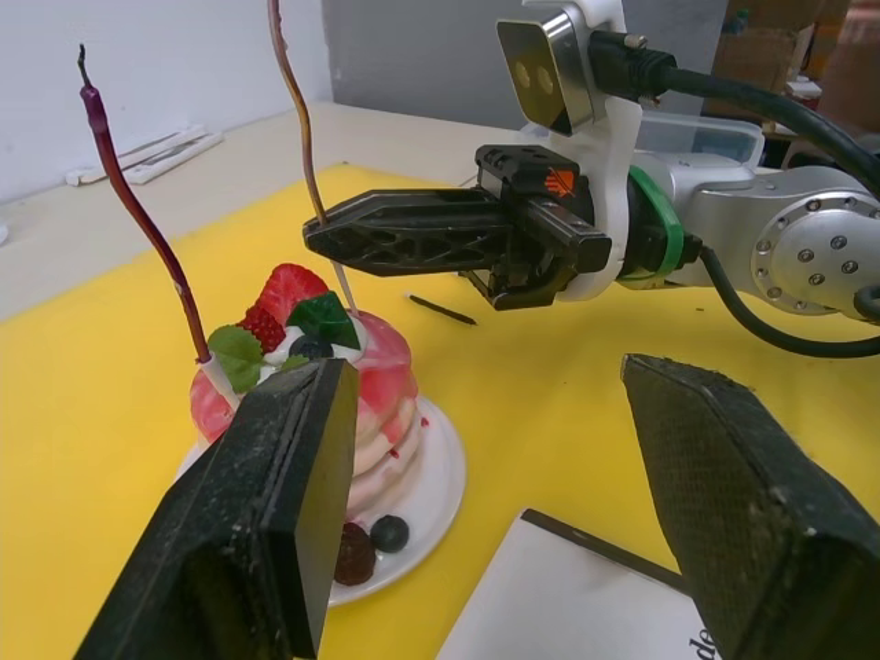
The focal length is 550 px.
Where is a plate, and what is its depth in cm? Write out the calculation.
Position in the image: (429, 494)
Endpoints: (377, 502), (444, 532)
Size in the image = √((444 - 377)² + (532 - 502)²) = 73 px
Physical size ≈ 2.8 cm
Depth = focal length × physical size / size in the image = 550 × 2.8 / 73 = 21.1 cm
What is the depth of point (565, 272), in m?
0.21
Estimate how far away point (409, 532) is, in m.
0.20
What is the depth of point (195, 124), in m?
0.71
